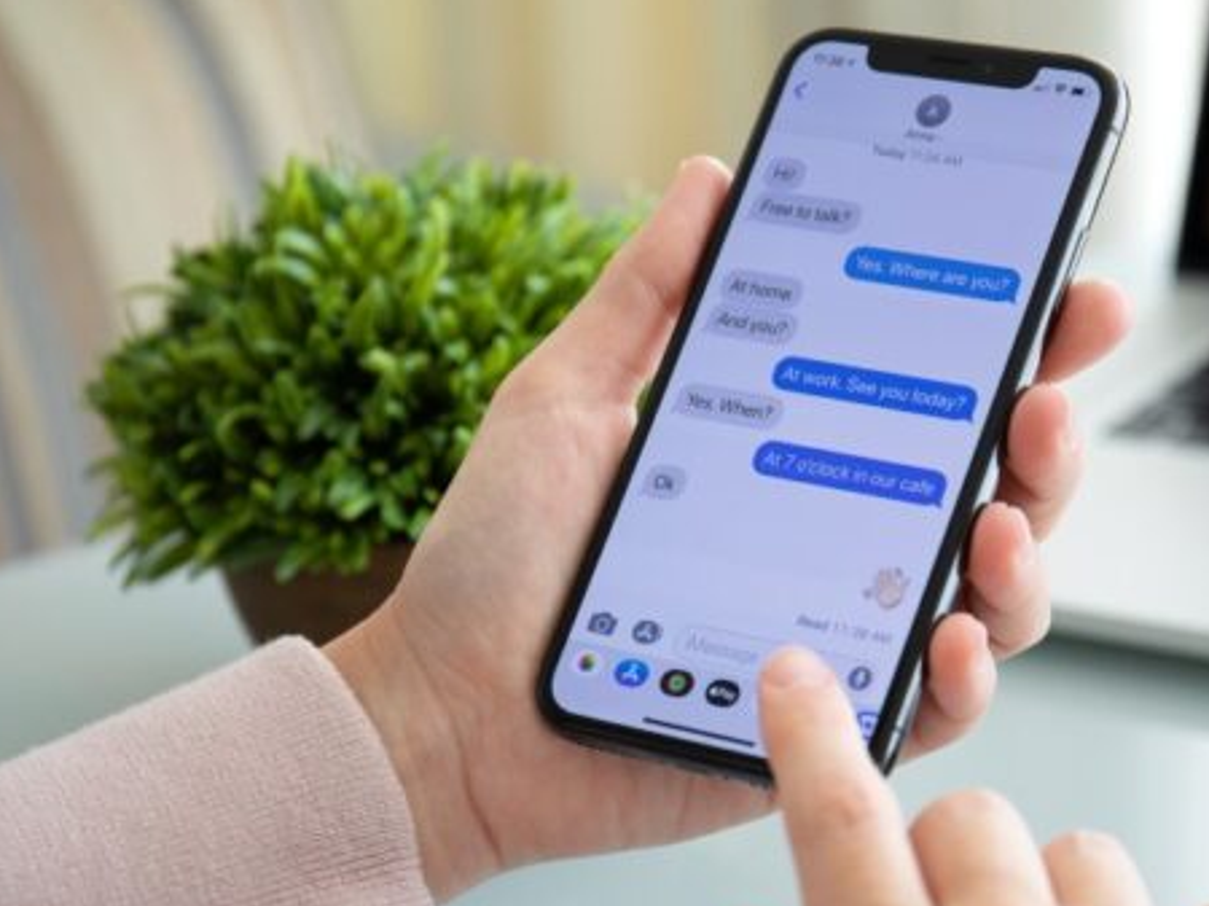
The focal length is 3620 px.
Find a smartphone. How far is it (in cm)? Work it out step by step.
Location: (834, 391)
Edges: (651, 756), (1000, 52)
Apparent size = sqrt((1000 - 651)**2 + (756 - 52)**2) = 786 px
Actual size ~ 16.5 cm
Depth = focal length * actual size / apparent size = 3620 * 16.5 / 786 = 76.0 cm
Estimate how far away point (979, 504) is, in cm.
74.1
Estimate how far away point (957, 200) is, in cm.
77.2
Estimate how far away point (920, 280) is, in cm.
76.6
